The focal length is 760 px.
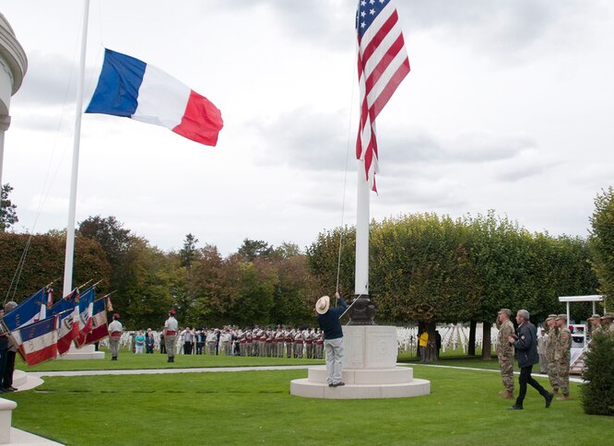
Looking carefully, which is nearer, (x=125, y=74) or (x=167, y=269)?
(x=125, y=74)

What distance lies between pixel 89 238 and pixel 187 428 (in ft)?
166

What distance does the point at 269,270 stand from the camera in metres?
79.3

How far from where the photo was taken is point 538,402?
14903 mm

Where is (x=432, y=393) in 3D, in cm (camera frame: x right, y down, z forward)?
(274, 371, 1652)

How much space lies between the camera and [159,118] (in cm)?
1937

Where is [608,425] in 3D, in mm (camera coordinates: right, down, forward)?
(4651, 3130, 11559)

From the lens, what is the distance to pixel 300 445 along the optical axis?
1000 centimetres

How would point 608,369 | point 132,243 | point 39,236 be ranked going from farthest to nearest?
1. point 132,243
2. point 39,236
3. point 608,369

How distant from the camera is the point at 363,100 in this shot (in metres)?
16.1

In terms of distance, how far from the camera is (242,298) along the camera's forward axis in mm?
72373

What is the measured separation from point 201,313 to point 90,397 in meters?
55.2

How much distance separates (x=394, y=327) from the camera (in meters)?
16.4

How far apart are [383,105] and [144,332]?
132 feet

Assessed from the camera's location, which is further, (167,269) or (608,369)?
(167,269)

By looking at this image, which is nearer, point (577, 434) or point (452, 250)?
point (577, 434)

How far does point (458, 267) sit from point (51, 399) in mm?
25317

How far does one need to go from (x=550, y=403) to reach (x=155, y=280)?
61.5m

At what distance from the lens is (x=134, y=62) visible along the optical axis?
64.5 feet

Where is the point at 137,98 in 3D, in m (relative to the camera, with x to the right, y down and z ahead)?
(-4.25, -3.16, 19.58)

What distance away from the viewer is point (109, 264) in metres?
57.7

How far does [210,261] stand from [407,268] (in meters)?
37.9

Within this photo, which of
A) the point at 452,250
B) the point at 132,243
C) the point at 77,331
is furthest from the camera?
the point at 132,243
